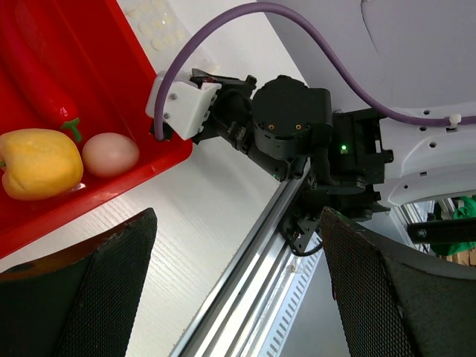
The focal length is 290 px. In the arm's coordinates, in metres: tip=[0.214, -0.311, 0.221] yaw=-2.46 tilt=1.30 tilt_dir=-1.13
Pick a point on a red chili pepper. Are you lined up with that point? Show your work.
Red chili pepper: at (42, 91)
Spot straight below the gripper: (107, 249)
Error right in the picture: about -0.088 m
Error up in the picture: about 0.136 m
Picture right, in the arm's axes = (cos(yaw), sin(yaw)) = (cos(-2.46), sin(-2.46)) = (-0.777, -0.630)
Picture up, in the arm's axes = (-sin(yaw), cos(yaw)) = (0.630, -0.777)
Move = error right * picture right + error up * picture up = -0.088 * (-0.777, -0.630) + 0.136 * (0.630, -0.777) = (0.154, -0.050) m
Goal = tip + move = (0.214, -0.311) + (0.154, -0.050) = (0.368, -0.361) m
Distance to move = sqrt(0.154^2 + (-0.050)^2) = 0.162 m
Lined up (within 0.02 m)? 0.162 >= 0.02, so no
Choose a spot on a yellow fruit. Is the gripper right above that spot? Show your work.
Yellow fruit: at (42, 159)
Spot straight below the gripper: (107, 249)
Error right in the picture: about -0.077 m
Error up in the picture: about 0.060 m
Picture right, in the arm's axes = (cos(yaw), sin(yaw)) = (cos(-2.46), sin(-2.46)) = (-0.777, -0.630)
Picture up, in the arm's axes = (-sin(yaw), cos(yaw)) = (0.630, -0.777)
Move = error right * picture right + error up * picture up = -0.077 * (-0.777, -0.630) + 0.060 * (0.630, -0.777) = (0.098, 0.002) m
Goal = tip + move = (0.214, -0.311) + (0.098, 0.002) = (0.312, -0.309) m
Distance to move = sqrt(0.098^2 + 0.002^2) = 0.098 m
Lined up (within 0.02 m)? 0.098 >= 0.02, so no
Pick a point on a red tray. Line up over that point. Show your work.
Red tray: at (83, 39)
Spot straight below the gripper: (107, 249)
Error right in the picture: about -0.063 m
Error up in the picture: about 0.224 m
Picture right, in the arm's axes = (cos(yaw), sin(yaw)) = (cos(-2.46), sin(-2.46)) = (-0.777, -0.630)
Picture up, in the arm's axes = (-sin(yaw), cos(yaw)) = (0.630, -0.777)
Move = error right * picture right + error up * picture up = -0.063 * (-0.777, -0.630) + 0.224 * (0.630, -0.777) = (0.190, -0.134) m
Goal = tip + move = (0.214, -0.311) + (0.190, -0.134) = (0.404, -0.445) m
Distance to move = sqrt(0.190^2 + (-0.134)^2) = 0.232 m
Lined up to begin with (within 0.02 m)? 0.232 >= 0.02, so no
